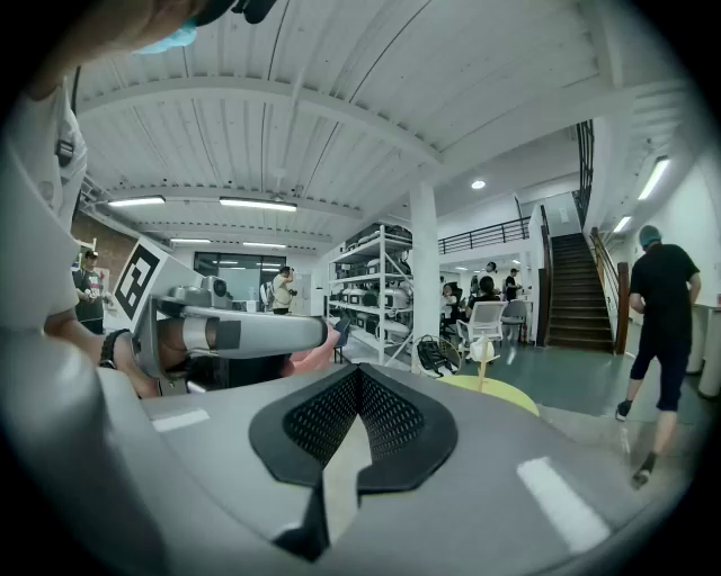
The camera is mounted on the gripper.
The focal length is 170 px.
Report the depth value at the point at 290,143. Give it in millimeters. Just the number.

1451

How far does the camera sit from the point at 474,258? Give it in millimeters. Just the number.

5813

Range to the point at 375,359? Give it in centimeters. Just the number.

236.3

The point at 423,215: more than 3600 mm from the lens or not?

No

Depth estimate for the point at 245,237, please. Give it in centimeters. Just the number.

414.8

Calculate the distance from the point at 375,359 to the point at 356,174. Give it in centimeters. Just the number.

263.5

